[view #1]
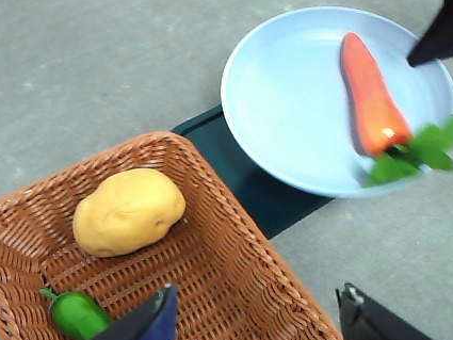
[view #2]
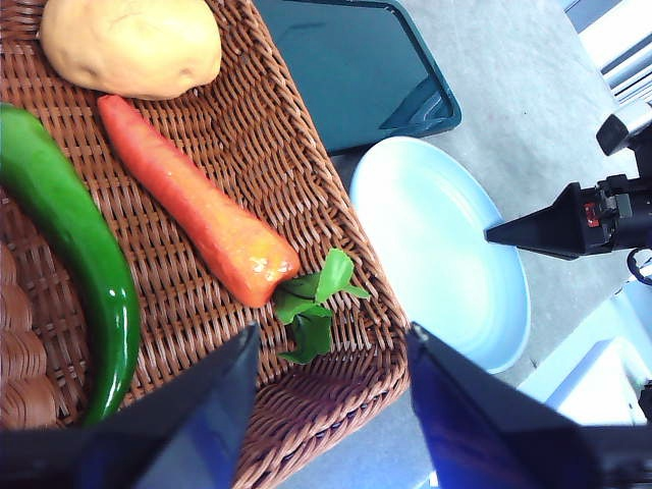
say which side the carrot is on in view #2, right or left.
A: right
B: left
B
